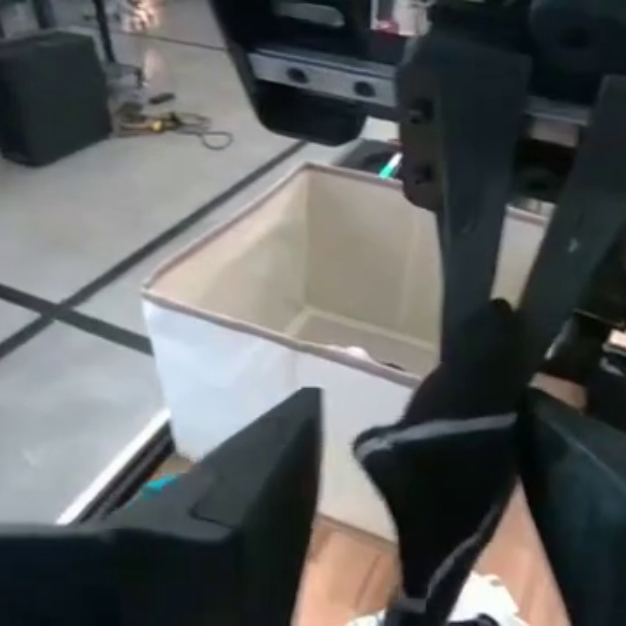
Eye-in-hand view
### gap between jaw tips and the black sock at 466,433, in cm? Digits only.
0.9

